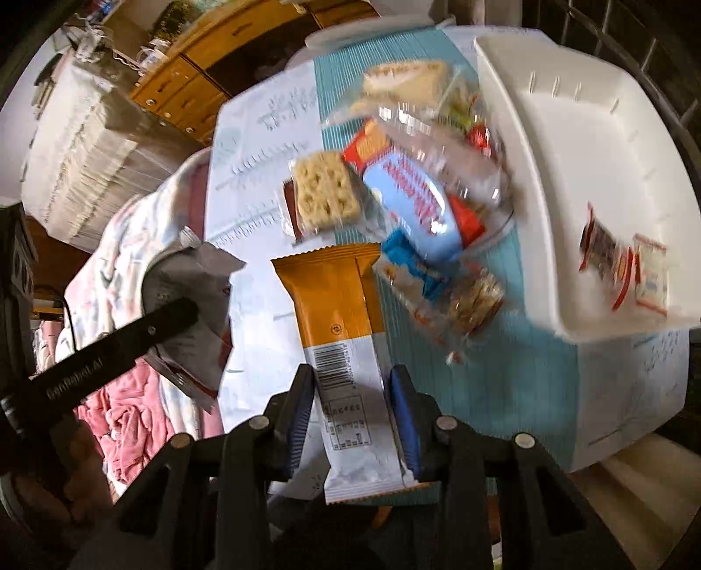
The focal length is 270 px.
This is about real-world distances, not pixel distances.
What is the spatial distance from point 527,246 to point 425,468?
8.15 inches

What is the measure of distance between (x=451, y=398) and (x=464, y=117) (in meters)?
0.289

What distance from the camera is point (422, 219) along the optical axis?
204mm

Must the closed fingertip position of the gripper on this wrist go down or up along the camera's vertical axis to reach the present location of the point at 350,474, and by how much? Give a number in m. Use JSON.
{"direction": "down", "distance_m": 0.042}

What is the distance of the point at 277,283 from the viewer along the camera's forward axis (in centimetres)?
29.4

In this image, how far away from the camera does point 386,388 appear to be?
112mm

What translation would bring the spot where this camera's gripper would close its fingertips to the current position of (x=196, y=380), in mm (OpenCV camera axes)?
(-108, 18, 28)

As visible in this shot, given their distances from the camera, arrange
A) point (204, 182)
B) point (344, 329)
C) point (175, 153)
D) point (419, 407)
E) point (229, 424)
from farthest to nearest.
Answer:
point (175, 153), point (204, 182), point (229, 424), point (344, 329), point (419, 407)

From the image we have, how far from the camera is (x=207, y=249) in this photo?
0.150m

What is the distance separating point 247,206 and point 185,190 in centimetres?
36.9

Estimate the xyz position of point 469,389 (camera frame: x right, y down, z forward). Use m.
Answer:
(0.109, 0.081, 0.222)

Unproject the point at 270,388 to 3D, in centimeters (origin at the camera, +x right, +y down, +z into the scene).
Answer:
(-9.3, 10.0, 28.9)

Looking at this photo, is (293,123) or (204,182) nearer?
(293,123)

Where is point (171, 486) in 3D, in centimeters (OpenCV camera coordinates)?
(-4.7, 4.8, 4.5)

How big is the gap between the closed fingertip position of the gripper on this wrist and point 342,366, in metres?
0.017

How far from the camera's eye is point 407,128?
150 mm

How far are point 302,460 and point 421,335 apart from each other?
197mm

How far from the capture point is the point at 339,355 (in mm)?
116

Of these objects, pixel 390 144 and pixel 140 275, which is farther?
pixel 140 275

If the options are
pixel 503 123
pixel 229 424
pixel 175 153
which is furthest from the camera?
pixel 175 153

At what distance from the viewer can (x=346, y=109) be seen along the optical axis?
25.0 centimetres

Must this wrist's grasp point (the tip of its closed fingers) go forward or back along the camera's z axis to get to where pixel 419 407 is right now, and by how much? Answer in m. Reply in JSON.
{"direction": "back", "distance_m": 0.042}

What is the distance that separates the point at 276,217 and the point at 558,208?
0.318m

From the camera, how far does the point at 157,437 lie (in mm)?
515

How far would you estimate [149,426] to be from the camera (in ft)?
1.719

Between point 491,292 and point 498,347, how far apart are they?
0.057m

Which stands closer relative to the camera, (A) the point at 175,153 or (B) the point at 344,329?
(B) the point at 344,329
